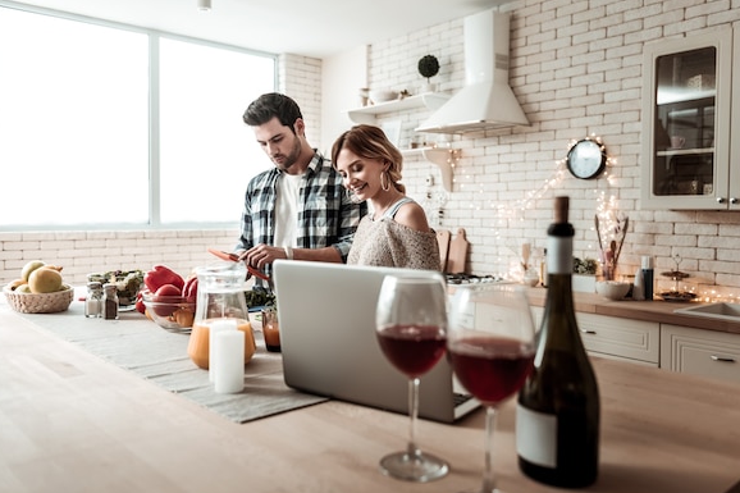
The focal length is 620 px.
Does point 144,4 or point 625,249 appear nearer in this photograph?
point 625,249

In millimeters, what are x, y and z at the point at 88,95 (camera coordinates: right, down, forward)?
(-2214, -1190, 4846)

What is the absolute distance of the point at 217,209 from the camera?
565 cm

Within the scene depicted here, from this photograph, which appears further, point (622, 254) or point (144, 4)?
point (144, 4)

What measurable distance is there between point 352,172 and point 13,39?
12.0 feet

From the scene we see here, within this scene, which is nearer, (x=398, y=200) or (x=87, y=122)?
(x=398, y=200)

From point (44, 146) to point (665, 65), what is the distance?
424 centimetres

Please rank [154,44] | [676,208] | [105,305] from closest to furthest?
1. [105,305]
2. [676,208]
3. [154,44]

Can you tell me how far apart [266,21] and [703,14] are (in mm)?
3059

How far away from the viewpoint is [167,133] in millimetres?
5280

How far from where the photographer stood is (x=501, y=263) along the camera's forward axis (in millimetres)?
4419

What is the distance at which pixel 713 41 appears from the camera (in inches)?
118

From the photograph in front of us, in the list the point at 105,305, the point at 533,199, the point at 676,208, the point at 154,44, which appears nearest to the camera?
the point at 105,305

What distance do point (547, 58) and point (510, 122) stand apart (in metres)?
0.50

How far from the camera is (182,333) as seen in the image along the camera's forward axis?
165 centimetres

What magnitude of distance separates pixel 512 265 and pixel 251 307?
9.01ft

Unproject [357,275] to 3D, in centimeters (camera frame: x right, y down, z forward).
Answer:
(-2, 5, 96)

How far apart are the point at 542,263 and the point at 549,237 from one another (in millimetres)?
3507

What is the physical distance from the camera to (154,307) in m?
1.63

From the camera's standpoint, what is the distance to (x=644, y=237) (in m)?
3.65

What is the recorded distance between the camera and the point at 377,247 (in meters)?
1.90

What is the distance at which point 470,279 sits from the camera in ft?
13.7

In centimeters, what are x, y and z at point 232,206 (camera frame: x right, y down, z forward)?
(-129, -37, 577)
